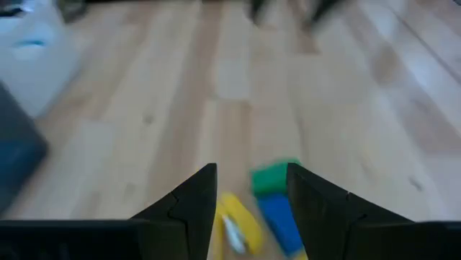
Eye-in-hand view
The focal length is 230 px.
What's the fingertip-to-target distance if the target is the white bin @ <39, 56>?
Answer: 260 millimeters
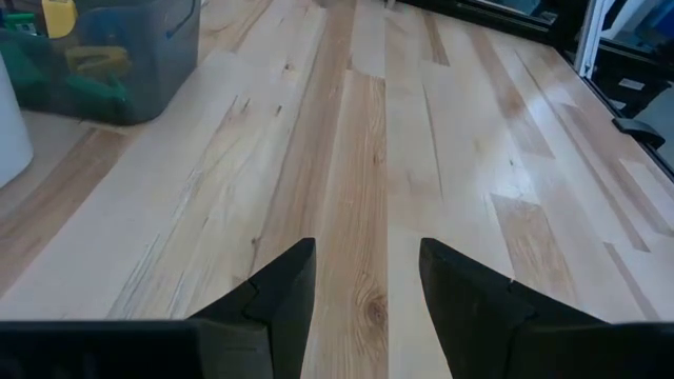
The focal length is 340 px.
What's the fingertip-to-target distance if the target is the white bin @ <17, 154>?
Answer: 202 millimeters
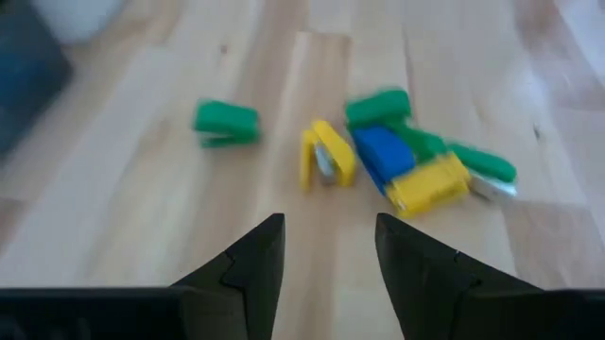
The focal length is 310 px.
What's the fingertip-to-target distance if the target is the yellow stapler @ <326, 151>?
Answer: 69 millimeters
